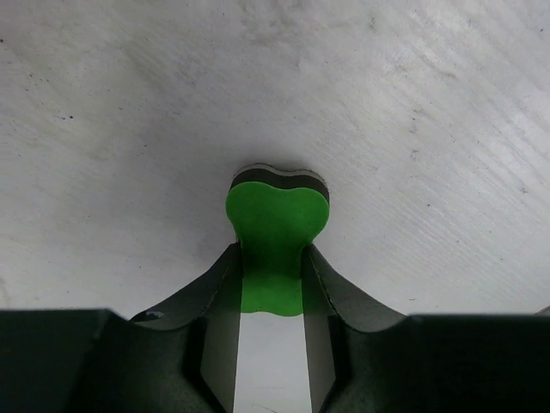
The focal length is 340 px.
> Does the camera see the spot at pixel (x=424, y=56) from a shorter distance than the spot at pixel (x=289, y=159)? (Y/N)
Y
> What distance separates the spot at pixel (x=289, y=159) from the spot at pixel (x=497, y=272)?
4.9 inches
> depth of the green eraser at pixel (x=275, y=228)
5.1 inches
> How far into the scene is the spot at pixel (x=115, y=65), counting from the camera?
4.8 inches
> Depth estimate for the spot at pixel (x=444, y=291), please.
7.2 inches
